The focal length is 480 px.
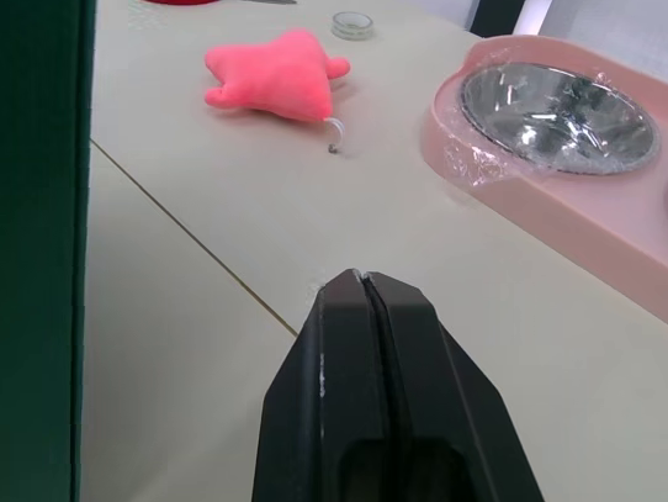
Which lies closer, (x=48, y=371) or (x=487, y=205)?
(x=48, y=371)

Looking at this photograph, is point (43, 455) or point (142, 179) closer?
point (43, 455)

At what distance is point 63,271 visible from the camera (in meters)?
0.073

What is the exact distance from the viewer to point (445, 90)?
1.148 feet

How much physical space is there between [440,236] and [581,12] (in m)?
0.443

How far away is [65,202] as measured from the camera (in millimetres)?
67

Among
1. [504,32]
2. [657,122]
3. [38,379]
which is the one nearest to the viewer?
[38,379]

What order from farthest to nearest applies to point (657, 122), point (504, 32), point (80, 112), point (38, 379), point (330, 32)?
point (504, 32) > point (330, 32) > point (657, 122) > point (38, 379) > point (80, 112)

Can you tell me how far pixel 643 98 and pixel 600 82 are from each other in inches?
1.26

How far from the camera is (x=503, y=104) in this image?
1.129 ft

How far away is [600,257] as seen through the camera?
27.5cm

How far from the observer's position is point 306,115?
33.7 centimetres

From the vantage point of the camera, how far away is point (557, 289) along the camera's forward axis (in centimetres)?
27.5

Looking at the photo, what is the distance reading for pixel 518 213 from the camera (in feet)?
0.995

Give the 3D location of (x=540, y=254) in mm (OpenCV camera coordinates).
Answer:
(124, 2, 291)

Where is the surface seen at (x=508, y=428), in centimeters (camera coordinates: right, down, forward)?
(2.3, 2.3, 6.3)

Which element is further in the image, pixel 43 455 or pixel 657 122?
pixel 657 122

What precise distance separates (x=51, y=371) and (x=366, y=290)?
58mm

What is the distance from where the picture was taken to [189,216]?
283 mm

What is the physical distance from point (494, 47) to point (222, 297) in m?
0.271

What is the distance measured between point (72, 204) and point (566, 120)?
349 millimetres

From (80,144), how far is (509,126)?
12.69 inches

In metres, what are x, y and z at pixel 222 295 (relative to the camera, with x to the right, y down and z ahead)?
(-0.058, 0.023, 0.249)
